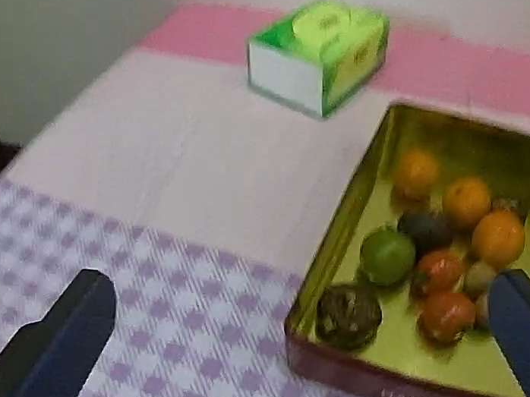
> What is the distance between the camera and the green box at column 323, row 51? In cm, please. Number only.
43.2
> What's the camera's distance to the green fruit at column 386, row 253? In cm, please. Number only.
29.6
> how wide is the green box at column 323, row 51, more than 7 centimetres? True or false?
True.
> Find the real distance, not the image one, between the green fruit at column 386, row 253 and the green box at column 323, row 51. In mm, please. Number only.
211
